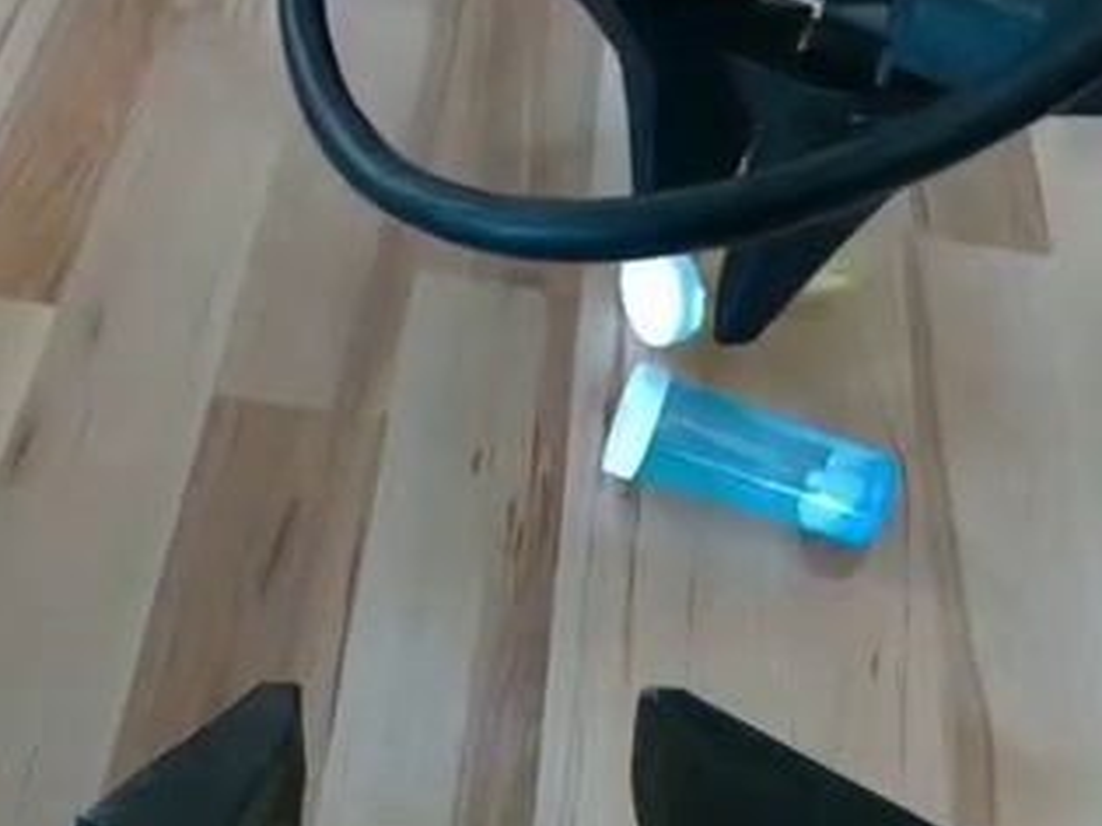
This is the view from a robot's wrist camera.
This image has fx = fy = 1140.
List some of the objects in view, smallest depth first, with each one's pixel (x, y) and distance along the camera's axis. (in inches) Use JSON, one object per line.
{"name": "blue plastic bottle", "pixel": [666, 432], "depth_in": 10.1}
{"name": "yellow bottle with white cap", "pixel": [666, 302], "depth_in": 11.0}

